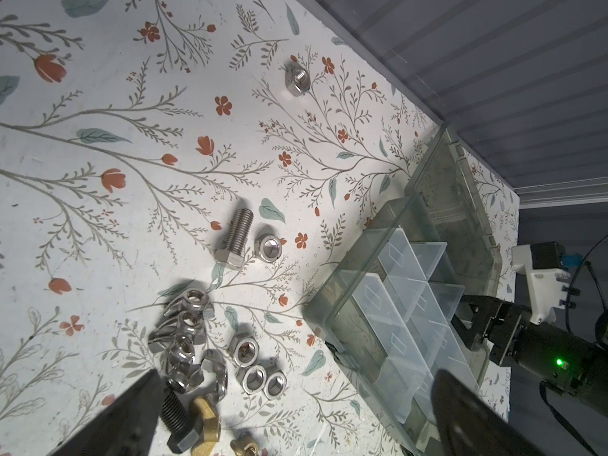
Distance of the lone hex nut located at <296, 81> from the lens, in millimeters?
281 mm.
distance from the surface at <362, 197> to the lone hex nut located at <296, 81>, in millimeters?
About 147 mm, straight-line.
What's the depth to the silver hex bolt located at <234, 239>, in millimeters?
It's about 230 mm away.
